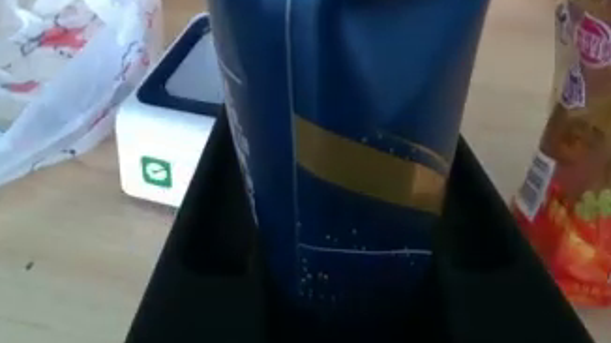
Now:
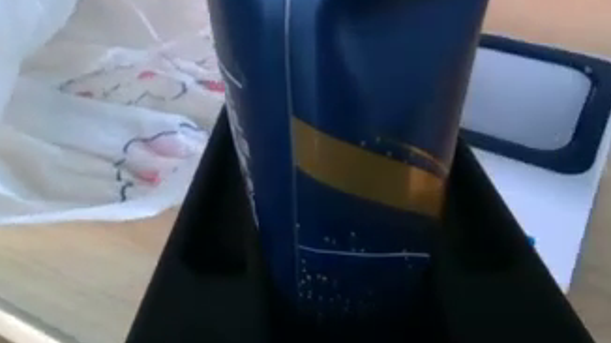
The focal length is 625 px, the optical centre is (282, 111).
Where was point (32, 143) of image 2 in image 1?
out of view
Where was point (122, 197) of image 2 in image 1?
out of view
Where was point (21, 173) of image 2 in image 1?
out of view
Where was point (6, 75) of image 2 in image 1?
out of view
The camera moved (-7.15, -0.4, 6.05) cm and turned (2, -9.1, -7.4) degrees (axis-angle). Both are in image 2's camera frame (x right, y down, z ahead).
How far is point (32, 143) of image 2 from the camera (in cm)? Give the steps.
Same point in image 1: out of view, so can't triangulate
Depth ≈ 34.6 cm
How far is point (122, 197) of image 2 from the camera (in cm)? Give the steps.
Same point in image 1: out of view, so can't triangulate
Depth ≈ 31.1 cm
